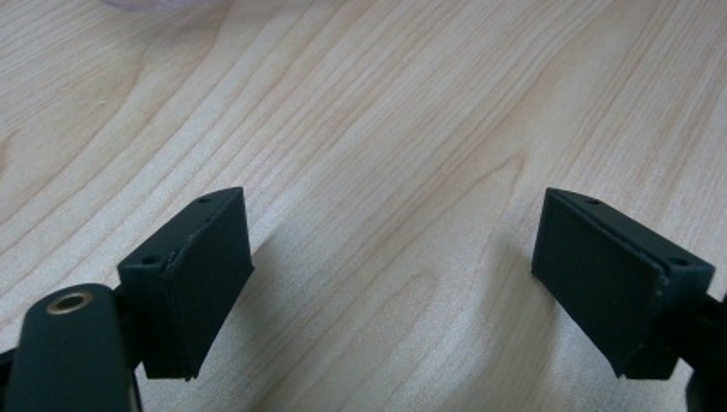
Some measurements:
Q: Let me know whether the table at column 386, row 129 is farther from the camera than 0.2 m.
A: no
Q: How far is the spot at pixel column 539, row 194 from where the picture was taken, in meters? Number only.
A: 0.113
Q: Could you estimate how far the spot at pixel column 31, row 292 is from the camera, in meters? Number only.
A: 0.099
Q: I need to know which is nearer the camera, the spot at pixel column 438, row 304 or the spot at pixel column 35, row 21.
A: spot at pixel column 438, row 304
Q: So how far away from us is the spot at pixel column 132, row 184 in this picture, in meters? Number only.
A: 0.114
